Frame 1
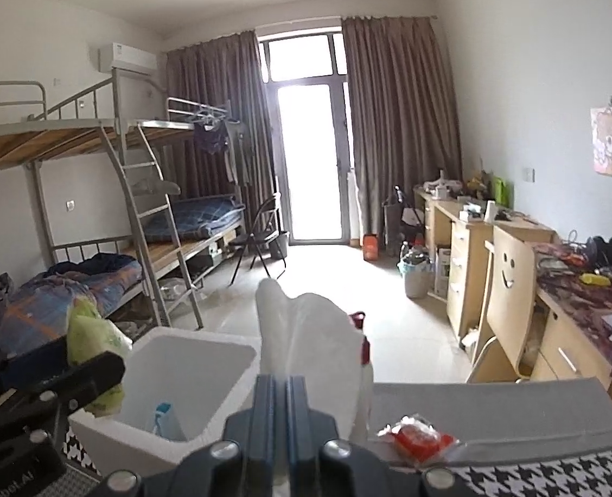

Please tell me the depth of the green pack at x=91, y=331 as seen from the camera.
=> About 14.0 centimetres
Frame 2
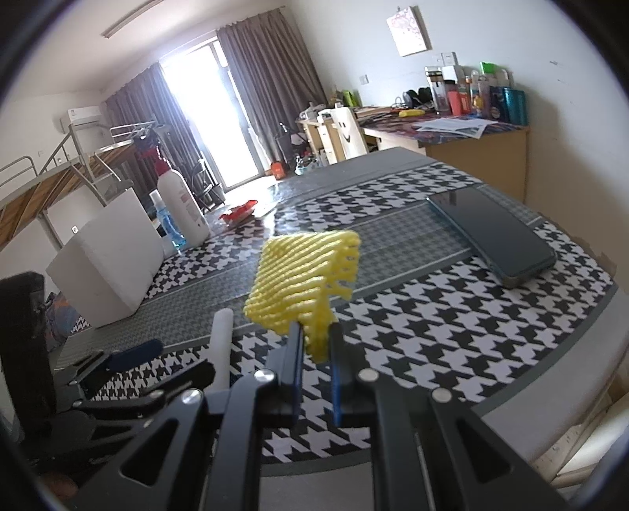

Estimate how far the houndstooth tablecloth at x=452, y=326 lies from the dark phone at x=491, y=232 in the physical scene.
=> About 11.1 centimetres
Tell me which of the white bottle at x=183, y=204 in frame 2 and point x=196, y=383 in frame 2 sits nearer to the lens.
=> Point x=196, y=383 in frame 2
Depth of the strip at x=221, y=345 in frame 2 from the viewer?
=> About 18.8 centimetres
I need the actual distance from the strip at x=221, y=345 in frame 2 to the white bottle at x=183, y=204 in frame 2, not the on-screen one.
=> About 28.5 centimetres
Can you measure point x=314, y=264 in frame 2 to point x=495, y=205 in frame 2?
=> About 23.4 centimetres
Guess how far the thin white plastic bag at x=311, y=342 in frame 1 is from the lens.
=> About 15.1 centimetres
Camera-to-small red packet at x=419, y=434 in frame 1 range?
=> About 34.9 centimetres
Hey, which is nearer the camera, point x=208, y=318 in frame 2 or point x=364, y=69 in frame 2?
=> Point x=208, y=318 in frame 2
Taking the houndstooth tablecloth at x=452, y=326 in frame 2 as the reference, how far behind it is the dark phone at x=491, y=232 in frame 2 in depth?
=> About 3.6 centimetres
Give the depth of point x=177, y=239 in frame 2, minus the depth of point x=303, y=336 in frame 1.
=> 27.3 centimetres
